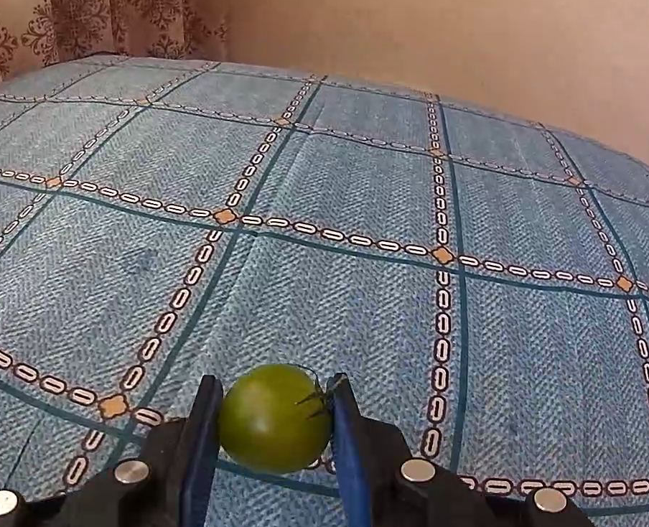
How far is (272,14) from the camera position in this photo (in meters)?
1.085

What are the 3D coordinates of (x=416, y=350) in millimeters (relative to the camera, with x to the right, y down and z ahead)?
(43, 40, 199)

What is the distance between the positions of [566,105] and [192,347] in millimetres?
1271

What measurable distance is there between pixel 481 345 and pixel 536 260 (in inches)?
3.29

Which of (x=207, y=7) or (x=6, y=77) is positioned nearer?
(x=6, y=77)

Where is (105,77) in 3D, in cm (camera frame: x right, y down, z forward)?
(-23.1, -20.5, 40.7)

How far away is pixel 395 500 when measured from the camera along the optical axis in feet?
0.244

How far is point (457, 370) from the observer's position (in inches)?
7.58

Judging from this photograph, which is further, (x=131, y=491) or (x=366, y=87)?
(x=366, y=87)

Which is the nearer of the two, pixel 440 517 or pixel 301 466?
pixel 440 517

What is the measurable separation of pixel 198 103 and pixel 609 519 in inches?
15.99

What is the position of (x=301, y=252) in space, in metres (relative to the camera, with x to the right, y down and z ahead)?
(-0.012, -0.006, 0.239)

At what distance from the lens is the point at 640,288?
0.237 meters

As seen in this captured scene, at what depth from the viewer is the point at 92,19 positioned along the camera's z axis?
576 millimetres

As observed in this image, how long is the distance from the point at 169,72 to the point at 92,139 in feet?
0.583

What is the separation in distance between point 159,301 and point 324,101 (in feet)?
0.889

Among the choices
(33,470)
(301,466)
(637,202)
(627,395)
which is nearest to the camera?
(301,466)

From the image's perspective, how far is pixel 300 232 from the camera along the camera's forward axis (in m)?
0.248

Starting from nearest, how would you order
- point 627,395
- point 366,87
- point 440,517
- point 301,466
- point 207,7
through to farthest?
point 440,517 → point 301,466 → point 627,395 → point 366,87 → point 207,7

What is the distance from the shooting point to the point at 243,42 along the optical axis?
1151mm

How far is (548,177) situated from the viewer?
337 millimetres

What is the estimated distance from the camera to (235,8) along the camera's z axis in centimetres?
108.2

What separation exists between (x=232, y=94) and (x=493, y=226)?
0.261 m
